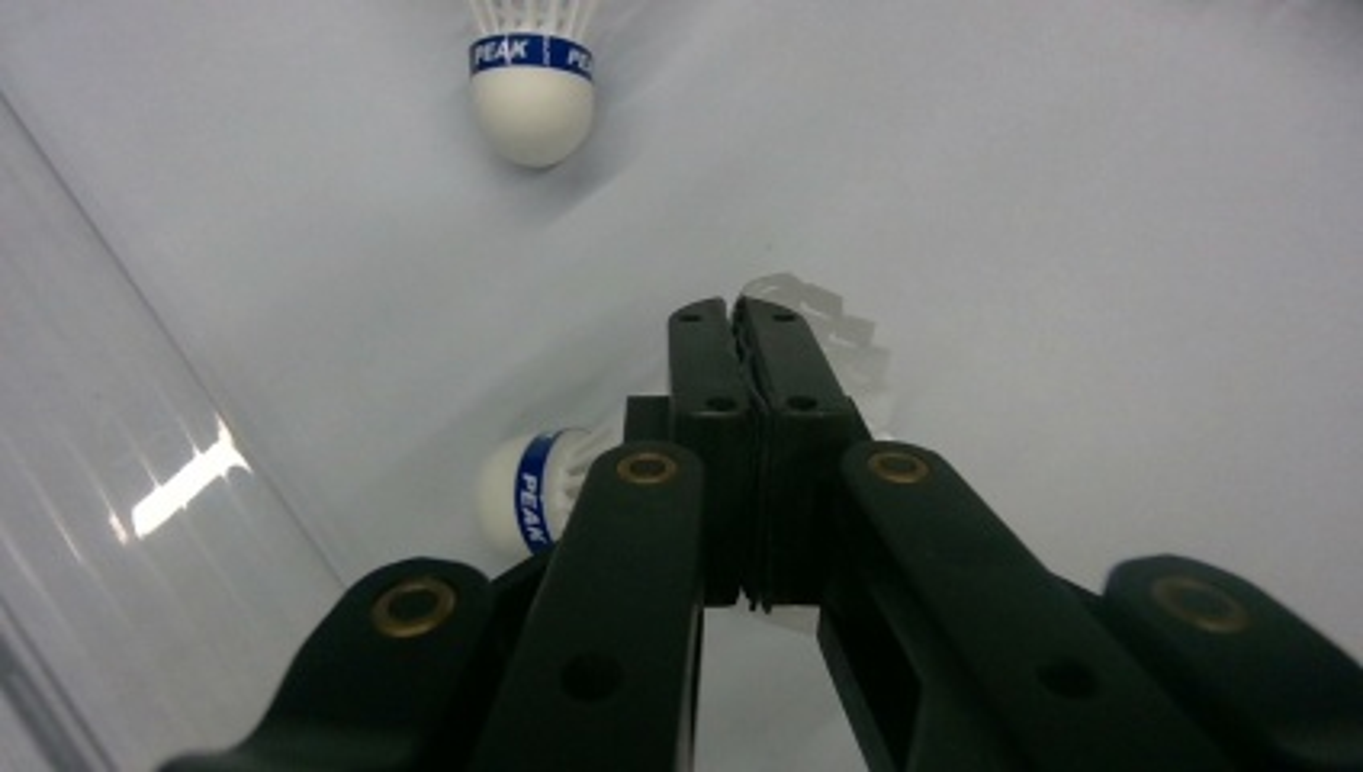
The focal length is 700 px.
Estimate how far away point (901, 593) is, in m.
0.064
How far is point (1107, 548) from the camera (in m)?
0.150
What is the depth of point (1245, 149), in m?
0.165
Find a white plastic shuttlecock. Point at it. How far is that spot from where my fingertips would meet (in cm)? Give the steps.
Where the fingertips would meet: at (744, 399), depth ≈ 11.2 cm
White plastic shuttlecock: at (528, 53), depth ≈ 13.7 cm
Forward = object depth − fingertip depth = 13.7 − 11.2 = 2.5 cm
Right of the fingertips ≈ -4.0 cm
Down from the fingertips ≈ -6.8 cm
Distance = √(forward² + right² + down²) = √(2.5² + (-4.0)² + (-6.8)²) = 8.3 cm
